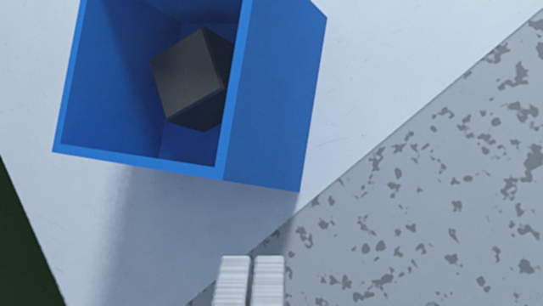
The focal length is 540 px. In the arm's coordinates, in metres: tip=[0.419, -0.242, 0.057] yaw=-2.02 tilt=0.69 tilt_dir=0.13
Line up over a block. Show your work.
Block: pixel (194, 79)
Going straight down, the gripper lands at: (392, 260)
Error right in the picture ≈ -0.092 m
Error up in the picture ≈ 0.094 m
Picture right, in the arm's axes = (cos(yaw), sin(yaw)) = (cos(-2.02), sin(-2.02)) = (-0.434, -0.901)
Picture up, in the arm's axes = (-sin(yaw), cos(yaw)) = (0.901, -0.434)
Move = error right × picture right + error up × picture up = -0.092 × (-0.434, -0.901) + 0.094 × (0.901, -0.434) = (0.125, 0.042) m
New position = tip + move = (0.419, -0.242) + (0.125, 0.042) = (0.544, -0.200) m
Length of the move = √(0.125² + 0.042²) = 0.132 m
Lined up already (within 0.02 m)? 0.132 ≥ 0.02, so no
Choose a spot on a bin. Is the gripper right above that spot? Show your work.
Bin: pixel (255, 101)
Going straight down, the gripper lands at: (392, 260)
Error right in the picture ≈ -0.044 m
Error up in the picture ≈ 0.072 m
Picture right, in the arm's axes = (cos(yaw), sin(yaw)) = (cos(-2.02), sin(-2.02)) = (-0.434, -0.901)
Picture up, in the arm's axes = (-sin(yaw), cos(yaw)) = (0.901, -0.434)
Move = error right × picture right + error up × picture up = -0.044 × (-0.434, -0.901) + 0.072 × (0.901, -0.434) = (0.084, 0.008) m
New position = tip + move = (0.419, -0.242) + (0.084, 0.008) = (0.503, -0.234) m
Length of the move = √(0.084² + 0.008²) = 0.084 m
Lined up (within 0.02 m)? 0.084 ≥ 0.02, so no
